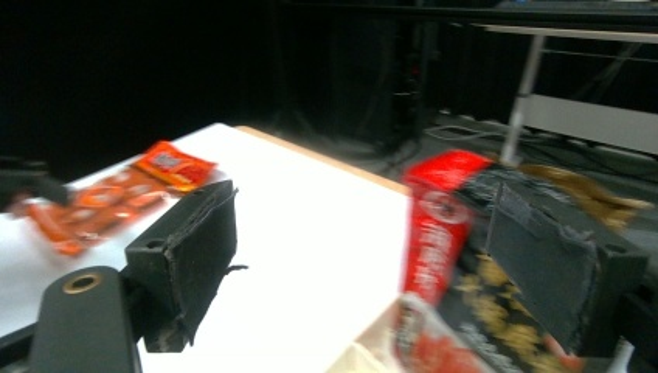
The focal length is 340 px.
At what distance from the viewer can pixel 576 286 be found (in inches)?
2.69

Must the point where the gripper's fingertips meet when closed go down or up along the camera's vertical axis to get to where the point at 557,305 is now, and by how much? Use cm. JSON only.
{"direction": "down", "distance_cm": 2.0}

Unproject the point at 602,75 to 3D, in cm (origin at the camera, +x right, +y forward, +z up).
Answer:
(124.0, 151.2, 49.9)

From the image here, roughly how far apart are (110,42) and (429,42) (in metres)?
1.233

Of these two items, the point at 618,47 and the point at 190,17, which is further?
the point at 618,47

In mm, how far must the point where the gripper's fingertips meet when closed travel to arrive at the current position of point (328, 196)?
412

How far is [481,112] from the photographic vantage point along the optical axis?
83.56 inches

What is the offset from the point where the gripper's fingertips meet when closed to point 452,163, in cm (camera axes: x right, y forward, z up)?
(6.9, 10.0, 2.0)

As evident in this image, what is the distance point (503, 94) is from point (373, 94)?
35.41 inches

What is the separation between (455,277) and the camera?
21.4cm

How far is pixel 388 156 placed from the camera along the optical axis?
1.879 m

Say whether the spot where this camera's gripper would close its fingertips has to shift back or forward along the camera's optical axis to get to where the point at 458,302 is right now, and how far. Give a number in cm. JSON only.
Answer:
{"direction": "forward", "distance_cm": 10.0}

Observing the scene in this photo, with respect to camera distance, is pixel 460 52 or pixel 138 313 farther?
pixel 460 52

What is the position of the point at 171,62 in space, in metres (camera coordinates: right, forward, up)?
(-0.611, 1.306, 0.478)

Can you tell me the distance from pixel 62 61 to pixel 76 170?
1.161 ft

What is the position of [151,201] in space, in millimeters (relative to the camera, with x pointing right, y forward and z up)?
(-269, 511, -23)

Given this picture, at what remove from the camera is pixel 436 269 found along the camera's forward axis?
227 mm

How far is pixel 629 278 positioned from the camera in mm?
63

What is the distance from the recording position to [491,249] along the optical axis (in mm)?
99

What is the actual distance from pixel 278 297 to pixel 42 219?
38.1 cm

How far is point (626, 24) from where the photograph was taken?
0.843 meters

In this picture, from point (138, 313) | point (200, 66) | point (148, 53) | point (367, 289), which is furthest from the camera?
point (200, 66)

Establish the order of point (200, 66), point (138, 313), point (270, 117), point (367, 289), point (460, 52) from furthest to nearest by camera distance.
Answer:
point (460, 52), point (270, 117), point (200, 66), point (367, 289), point (138, 313)

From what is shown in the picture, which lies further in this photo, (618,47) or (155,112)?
(618,47)

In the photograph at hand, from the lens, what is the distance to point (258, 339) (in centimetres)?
33.0

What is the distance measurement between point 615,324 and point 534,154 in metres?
2.019

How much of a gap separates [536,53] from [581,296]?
1.628 m
